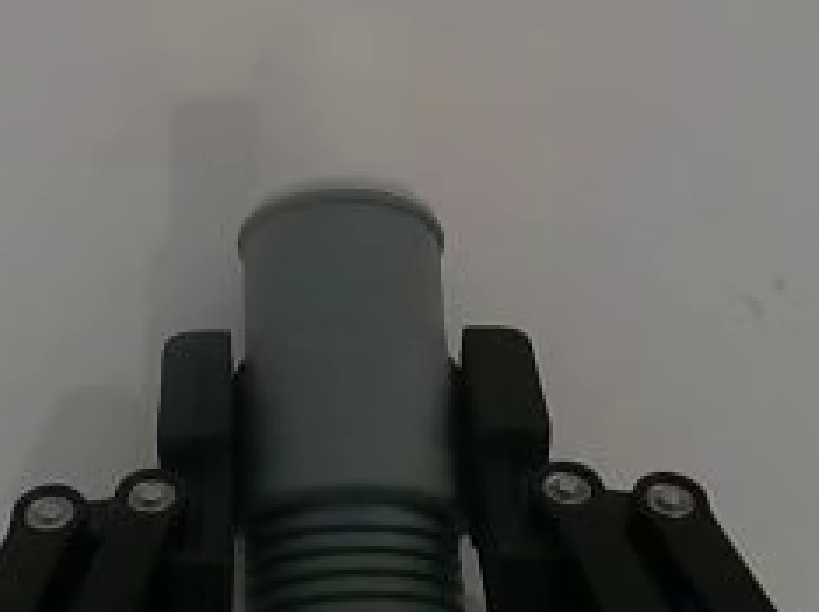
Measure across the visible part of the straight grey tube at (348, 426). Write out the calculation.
Real size ≈ 2.3 cm
Edges: (248, 432), (450, 421)
Apparent size = √((450 - 248)² + (432 - 421)²) = 202 px
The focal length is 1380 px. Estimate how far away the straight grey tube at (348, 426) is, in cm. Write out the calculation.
Distance from the camera = focal length · real size / apparent size = 1380 · 2.3 / 202 = 15.7 cm
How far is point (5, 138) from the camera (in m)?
0.202
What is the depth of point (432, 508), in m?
0.152
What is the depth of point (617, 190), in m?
0.201
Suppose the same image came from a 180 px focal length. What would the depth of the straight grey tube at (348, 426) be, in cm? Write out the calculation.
Distance from the camera = focal length · real size / apparent size = 180 · 2.3 / 202 = 2.0 cm
